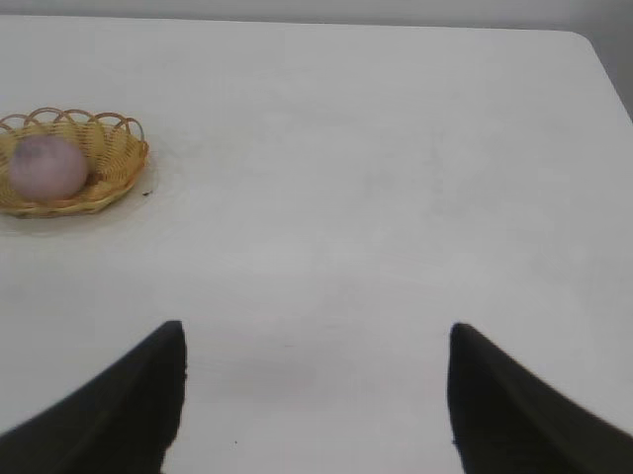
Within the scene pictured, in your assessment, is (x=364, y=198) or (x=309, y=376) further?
(x=364, y=198)

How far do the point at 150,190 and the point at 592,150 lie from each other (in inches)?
16.81

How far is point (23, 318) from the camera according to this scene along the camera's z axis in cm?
37.7

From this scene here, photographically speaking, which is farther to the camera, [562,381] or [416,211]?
[416,211]

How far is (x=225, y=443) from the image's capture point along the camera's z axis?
0.317 meters

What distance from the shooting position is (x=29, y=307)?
0.383 metres

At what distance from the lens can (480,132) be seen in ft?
1.708

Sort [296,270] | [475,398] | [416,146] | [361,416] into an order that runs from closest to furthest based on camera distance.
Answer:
[475,398]
[361,416]
[296,270]
[416,146]

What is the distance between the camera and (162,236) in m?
0.429

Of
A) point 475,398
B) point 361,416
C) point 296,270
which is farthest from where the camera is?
point 296,270

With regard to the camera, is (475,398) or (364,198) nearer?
(475,398)

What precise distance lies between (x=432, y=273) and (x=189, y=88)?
0.349 metres

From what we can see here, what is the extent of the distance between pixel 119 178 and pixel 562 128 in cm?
43.9

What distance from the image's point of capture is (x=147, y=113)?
541 millimetres

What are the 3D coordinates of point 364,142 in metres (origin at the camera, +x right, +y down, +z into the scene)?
(0.045, -0.086, 0.511)

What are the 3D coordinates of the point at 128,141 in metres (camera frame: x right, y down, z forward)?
(-0.180, -0.081, 0.479)

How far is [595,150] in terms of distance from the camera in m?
0.503

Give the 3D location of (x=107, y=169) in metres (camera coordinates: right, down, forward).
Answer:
(-0.196, -0.054, 0.471)

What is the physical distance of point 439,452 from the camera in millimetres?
314

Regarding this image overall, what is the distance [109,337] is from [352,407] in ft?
0.591

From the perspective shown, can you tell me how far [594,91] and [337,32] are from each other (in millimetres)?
312

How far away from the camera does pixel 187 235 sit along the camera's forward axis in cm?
42.9

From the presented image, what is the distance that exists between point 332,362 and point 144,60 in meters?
0.447
